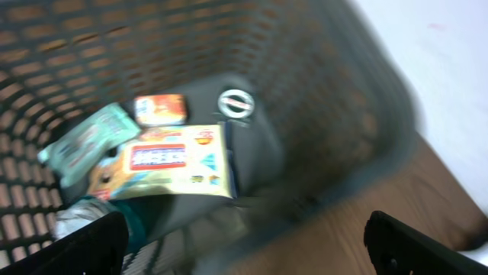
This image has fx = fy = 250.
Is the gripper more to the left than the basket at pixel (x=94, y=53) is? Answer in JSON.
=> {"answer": false}
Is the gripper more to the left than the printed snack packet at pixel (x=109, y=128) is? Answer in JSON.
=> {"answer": false}
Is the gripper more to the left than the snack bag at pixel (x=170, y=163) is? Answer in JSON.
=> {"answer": false}
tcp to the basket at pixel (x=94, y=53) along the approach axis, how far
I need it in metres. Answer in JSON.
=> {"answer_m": 0.247}
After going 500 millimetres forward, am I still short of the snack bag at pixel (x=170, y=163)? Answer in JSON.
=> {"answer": false}
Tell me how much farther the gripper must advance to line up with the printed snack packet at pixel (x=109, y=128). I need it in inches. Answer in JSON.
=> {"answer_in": 10.4}
